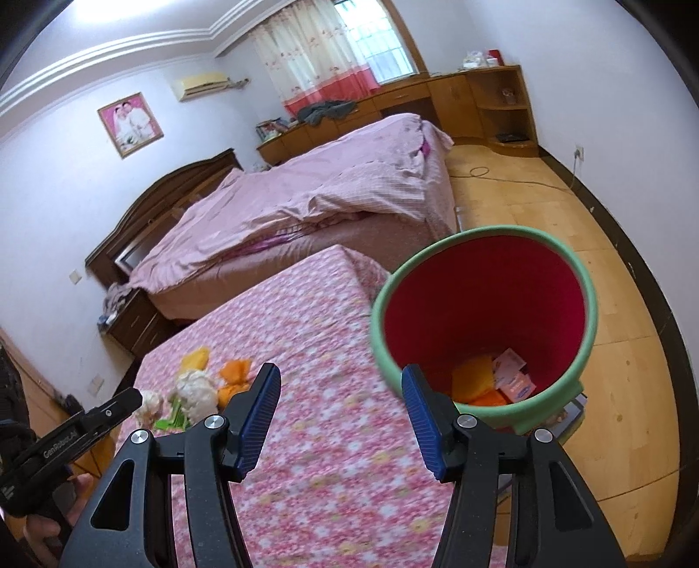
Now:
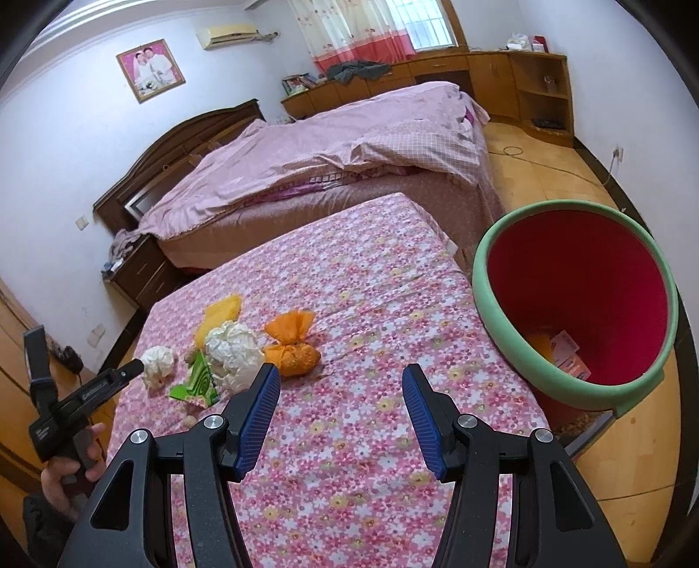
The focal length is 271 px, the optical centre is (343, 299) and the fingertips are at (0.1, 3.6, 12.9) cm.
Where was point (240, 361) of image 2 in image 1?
[197, 397]
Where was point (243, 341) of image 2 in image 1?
[200, 383]
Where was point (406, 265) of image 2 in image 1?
[326, 315]
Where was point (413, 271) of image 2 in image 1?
[329, 319]
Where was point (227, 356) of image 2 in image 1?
[189, 394]
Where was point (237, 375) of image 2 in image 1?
[197, 407]
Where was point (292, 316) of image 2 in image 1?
[237, 363]
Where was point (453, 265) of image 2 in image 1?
[364, 310]
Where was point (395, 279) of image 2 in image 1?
[315, 327]
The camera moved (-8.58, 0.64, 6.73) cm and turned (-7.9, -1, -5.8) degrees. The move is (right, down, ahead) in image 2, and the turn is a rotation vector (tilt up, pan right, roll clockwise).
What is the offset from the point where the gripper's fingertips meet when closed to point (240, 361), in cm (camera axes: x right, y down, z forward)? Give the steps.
In image 1: (197, 397)
Lens distortion: too large to triangulate
Depth by eye: about 21.7 cm
Right of the camera: about -8.9 cm
Down from the camera: about 5.4 cm
From the fingertips = (right, down, depth) - fingertips = (-8.9, 5.4, 21.7) - (0.1, 3.6, 12.9) = (-9.0, 1.8, 8.8) cm
Is that point where the fingertips would close? no
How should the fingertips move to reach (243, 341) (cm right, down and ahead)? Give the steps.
In image 1: (200, 383)
Lens distortion: too large to triangulate
Depth by eye: about 23.1 cm
Right of the camera: about -9.0 cm
Down from the camera: about 3.8 cm
From the fingertips = (right, down, depth) - fingertips = (-9.0, 3.8, 23.1) - (0.1, 3.6, 12.9) = (-9.1, 0.2, 10.2) cm
Is that point where the fingertips would close? no
